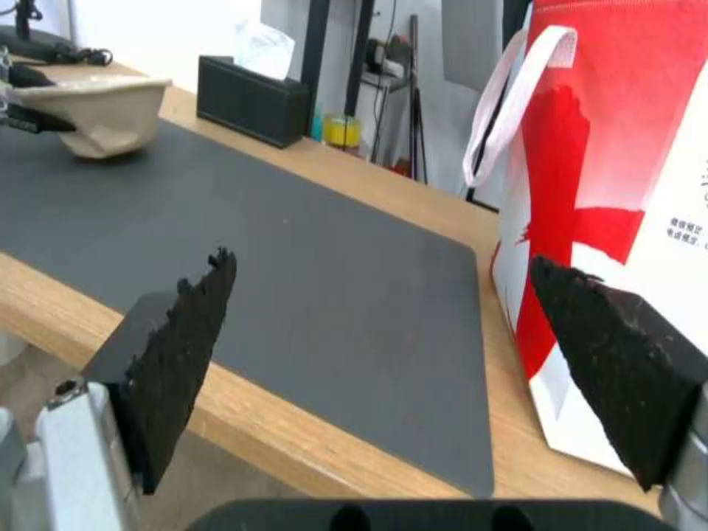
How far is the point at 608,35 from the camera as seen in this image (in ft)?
0.870

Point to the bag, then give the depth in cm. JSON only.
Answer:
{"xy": [611, 169], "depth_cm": 26.4}

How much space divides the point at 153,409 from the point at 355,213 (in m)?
0.519

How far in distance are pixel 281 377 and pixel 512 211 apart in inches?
10.36

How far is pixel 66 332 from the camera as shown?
284 millimetres

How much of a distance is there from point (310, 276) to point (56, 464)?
14.14 inches

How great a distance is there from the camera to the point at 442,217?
0.679 m

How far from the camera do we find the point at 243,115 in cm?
73.3

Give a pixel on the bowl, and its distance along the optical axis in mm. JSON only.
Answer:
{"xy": [103, 110], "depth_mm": 456}

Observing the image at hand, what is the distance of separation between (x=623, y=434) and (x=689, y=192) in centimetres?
22.8

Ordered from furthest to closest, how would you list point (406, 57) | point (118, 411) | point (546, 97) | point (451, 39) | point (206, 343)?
point (406, 57)
point (451, 39)
point (546, 97)
point (206, 343)
point (118, 411)

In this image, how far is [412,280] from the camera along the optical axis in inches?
18.43

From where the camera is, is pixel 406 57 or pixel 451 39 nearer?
pixel 451 39

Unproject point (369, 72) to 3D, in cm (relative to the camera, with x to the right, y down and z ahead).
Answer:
(8.3, -80.3, 194.2)

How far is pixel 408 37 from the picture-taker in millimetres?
2608

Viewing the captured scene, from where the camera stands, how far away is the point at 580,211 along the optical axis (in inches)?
10.99

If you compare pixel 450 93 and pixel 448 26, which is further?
pixel 450 93

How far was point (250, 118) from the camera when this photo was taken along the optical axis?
732 mm

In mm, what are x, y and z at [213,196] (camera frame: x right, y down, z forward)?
(-199, -76, 504)
